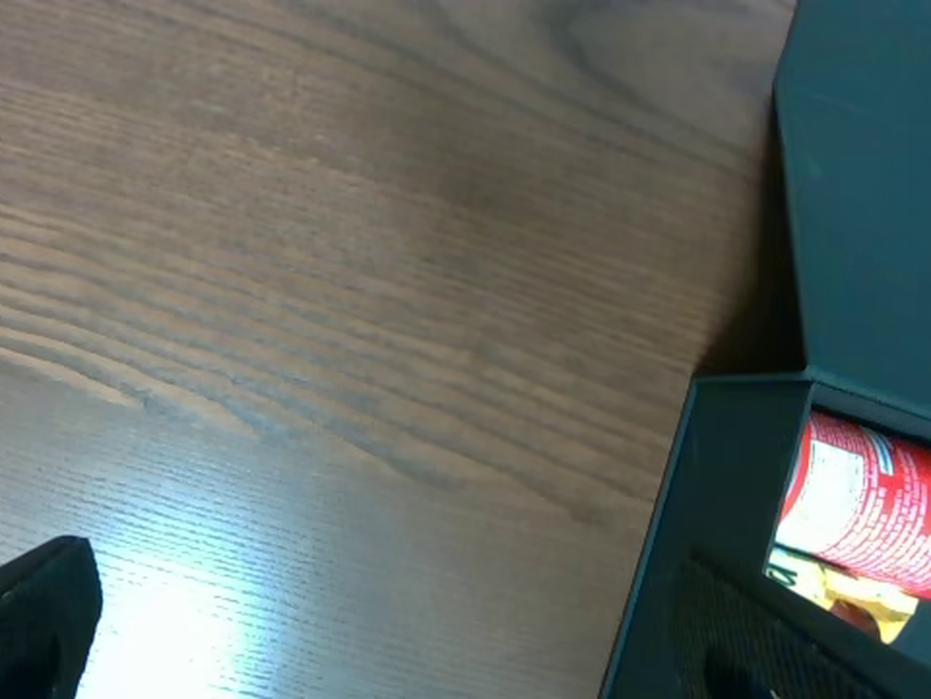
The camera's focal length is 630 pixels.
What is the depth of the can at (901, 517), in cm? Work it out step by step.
Real size ≈ 6.0 cm
Edge pixels: (879, 580), (926, 448)
Size in the image = √((926 - 879)² + (580 - 448)²) = 140 px
Distance = focal length × real size / size in the image = 630 × 6.0 / 140 = 27.0 cm
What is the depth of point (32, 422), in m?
0.306
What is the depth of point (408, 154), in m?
0.323
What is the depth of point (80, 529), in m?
0.305
